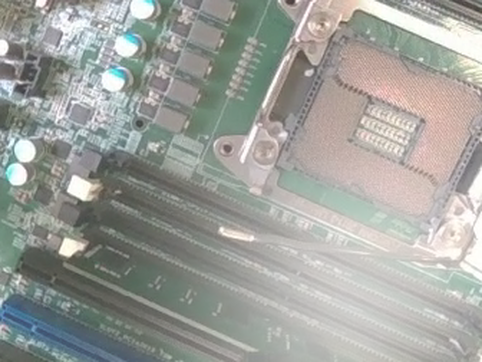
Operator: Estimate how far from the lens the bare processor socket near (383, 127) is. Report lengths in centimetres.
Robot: 19.5
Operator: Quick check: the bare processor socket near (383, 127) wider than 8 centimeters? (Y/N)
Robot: N
